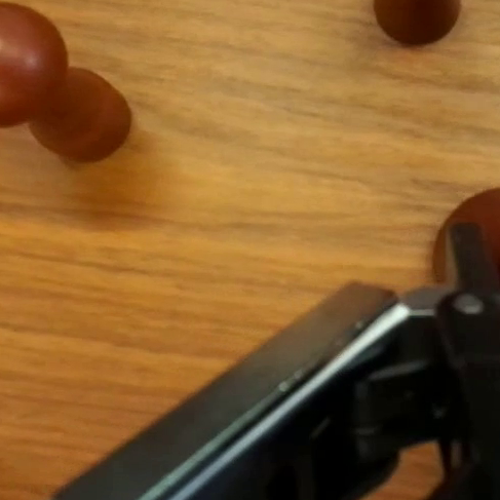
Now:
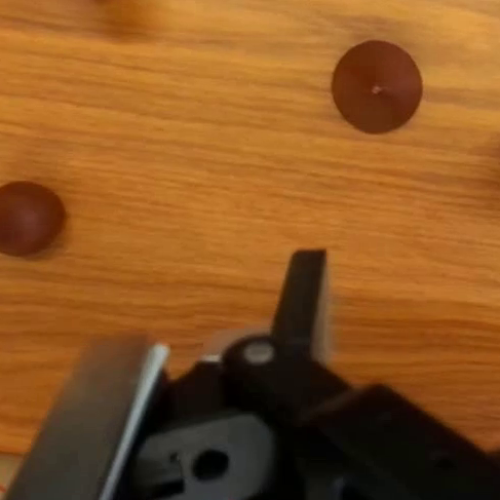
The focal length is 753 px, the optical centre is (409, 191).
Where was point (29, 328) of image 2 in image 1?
out of view
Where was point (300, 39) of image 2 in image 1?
[381, 220]
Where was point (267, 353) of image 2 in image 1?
on the gripper
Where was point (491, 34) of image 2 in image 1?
out of view
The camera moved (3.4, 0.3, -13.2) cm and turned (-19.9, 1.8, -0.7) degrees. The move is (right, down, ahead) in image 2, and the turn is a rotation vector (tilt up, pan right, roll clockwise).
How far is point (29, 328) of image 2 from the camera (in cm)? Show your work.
Match in image 1: out of view, so can't triangulate
Estimated depth ~ 35.3 cm
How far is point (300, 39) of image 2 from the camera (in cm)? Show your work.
Match in image 1: (381, 220)
Lens distortion: small
Without the rotation = (381, 220) rotated by (19.9, -1.8, 0.7) degrees = (356, -50)
Disparity in y = -50 - 39 = -89 px
Pixels from centre = -50 - 191 = -241 px
Depth = (focal length * move down - pixels from centre * move ahead) / disparity = (753 * 0.3 - (-241) * (-13.2)) / (-89) = (225.9 - 3181.2) / (-89) = -2955.3 / (-89) = 33.2 cm
